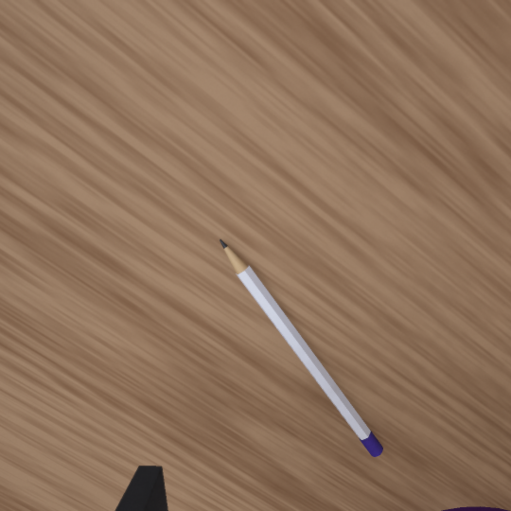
In the direction the gripper is pointing, how far off is the pencil near (303, 351)? Use cm. 7.5cm
How far does the surface at (312, 342) sit to either side of the jaws? Use cm. left: 1.0cm
The surface at (312, 342): still ahead of the fingertips after they advance 10cm in the direction they face? no
